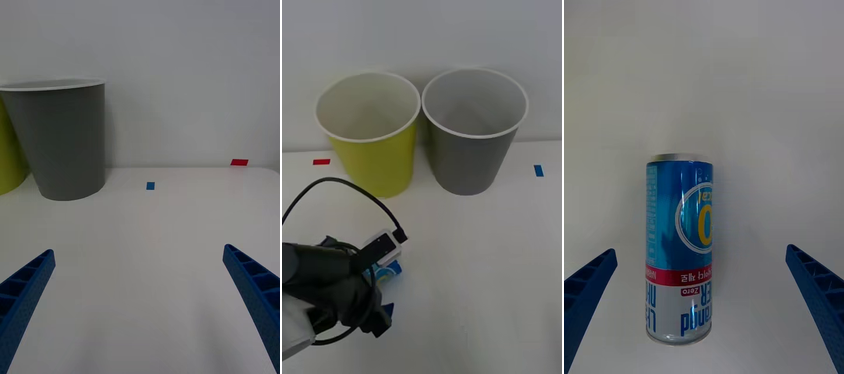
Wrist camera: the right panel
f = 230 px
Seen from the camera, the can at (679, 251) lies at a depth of 16cm.
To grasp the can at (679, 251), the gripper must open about 5cm.
